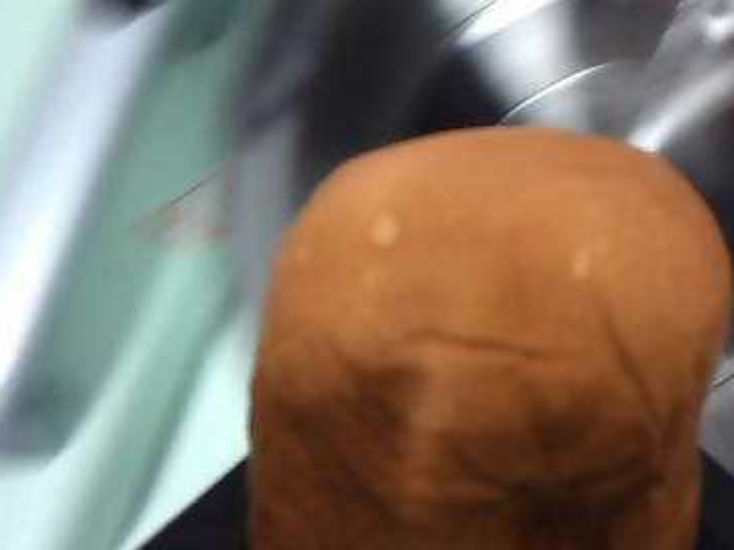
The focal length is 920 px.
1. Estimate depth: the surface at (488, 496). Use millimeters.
about 75 mm
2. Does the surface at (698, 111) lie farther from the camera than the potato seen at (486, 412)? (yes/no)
yes
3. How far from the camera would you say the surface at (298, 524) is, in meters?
about 0.082 m
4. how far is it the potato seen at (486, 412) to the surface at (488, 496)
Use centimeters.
about 0.7 cm
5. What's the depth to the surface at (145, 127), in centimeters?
about 21.0 cm
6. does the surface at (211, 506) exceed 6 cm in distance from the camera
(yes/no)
yes
